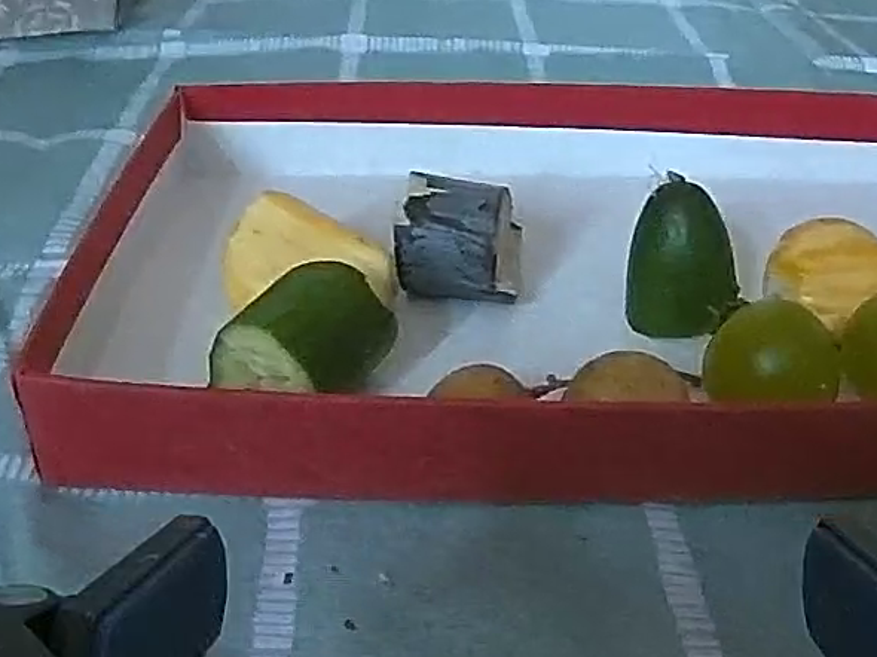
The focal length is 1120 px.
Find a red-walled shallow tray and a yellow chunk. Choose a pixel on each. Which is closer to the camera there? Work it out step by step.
Red-walled shallow tray: pixel (556, 140), depth ≈ 41.5 cm
Yellow chunk: pixel (275, 234), depth ≈ 31.1 cm
Compare the depths: 31.1 < 41.5
Answer: yellow chunk
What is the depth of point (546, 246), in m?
0.367
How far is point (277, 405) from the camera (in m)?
0.241
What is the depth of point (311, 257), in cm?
30.7
